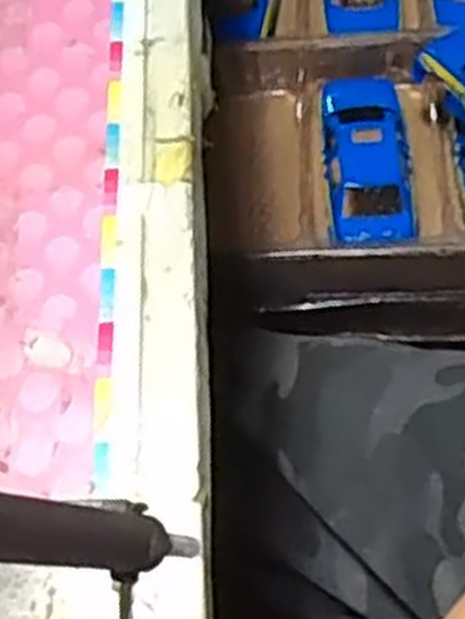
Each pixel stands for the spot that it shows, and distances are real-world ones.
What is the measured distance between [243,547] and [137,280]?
25.1 centimetres

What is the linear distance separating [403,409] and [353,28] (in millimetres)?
257

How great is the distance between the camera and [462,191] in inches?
23.30

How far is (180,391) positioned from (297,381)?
8.78 inches

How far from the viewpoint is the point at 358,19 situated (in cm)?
63.1

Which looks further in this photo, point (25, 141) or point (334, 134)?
point (334, 134)

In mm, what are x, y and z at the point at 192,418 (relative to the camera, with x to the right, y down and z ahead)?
(-12, 33, 315)

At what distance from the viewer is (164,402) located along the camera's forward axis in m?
0.317

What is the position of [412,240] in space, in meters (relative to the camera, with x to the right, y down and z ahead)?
(0.098, -0.038, 0.550)

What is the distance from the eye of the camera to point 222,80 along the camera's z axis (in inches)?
24.56

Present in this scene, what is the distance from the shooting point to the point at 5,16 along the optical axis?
0.392 metres

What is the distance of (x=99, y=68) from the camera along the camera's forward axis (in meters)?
0.375

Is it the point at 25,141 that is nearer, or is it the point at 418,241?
the point at 25,141

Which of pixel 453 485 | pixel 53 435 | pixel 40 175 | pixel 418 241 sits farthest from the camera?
pixel 418 241

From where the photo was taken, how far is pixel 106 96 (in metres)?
0.370

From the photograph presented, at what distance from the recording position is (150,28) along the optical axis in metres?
0.383

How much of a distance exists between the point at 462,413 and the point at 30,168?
0.256 m

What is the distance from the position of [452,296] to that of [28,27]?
0.981 feet

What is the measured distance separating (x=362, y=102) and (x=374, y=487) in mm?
241

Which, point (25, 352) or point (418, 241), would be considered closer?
point (25, 352)

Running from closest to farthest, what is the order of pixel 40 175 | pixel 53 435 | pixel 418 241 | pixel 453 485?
pixel 53 435, pixel 40 175, pixel 453 485, pixel 418 241

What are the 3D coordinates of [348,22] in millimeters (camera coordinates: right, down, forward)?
(73, -183, 635)

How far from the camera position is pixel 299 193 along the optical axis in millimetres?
594
